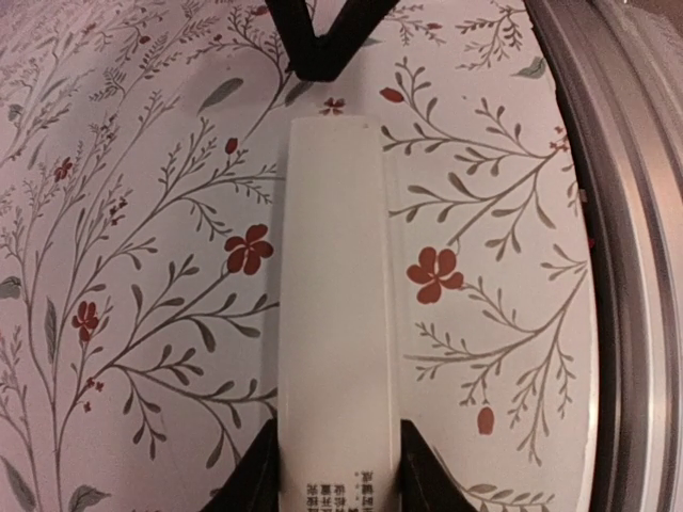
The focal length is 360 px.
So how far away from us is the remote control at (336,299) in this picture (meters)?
0.089 m
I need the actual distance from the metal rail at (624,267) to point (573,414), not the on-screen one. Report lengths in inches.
2.4 in
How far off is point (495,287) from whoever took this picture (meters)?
0.110 m
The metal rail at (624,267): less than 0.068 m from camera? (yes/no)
No
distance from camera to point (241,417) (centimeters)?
10.2 cm
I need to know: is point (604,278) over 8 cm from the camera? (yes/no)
Yes
